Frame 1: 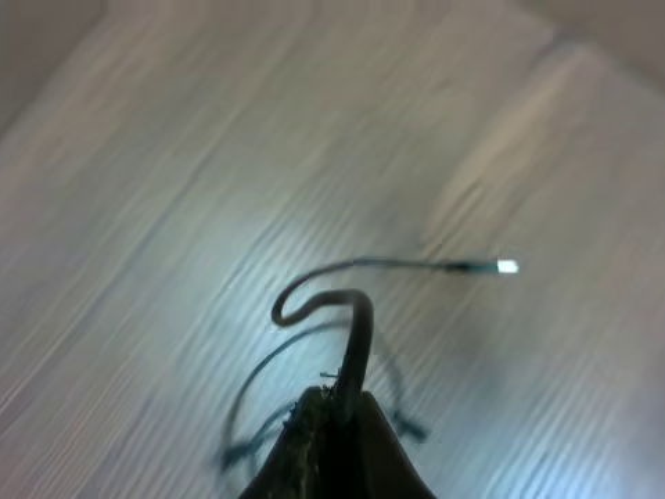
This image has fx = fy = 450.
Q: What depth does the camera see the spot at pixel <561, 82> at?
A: approx. 42.1 centimetres
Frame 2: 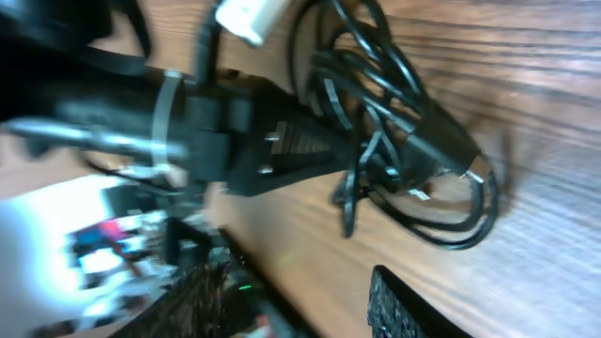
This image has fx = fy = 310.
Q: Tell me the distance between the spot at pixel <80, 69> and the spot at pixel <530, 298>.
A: approx. 25.8 centimetres
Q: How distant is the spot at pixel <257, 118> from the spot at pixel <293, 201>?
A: approx. 18.1 centimetres
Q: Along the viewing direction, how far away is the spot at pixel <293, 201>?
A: approx. 32.4 centimetres
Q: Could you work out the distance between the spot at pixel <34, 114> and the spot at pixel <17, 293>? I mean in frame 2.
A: approx. 251.1 centimetres
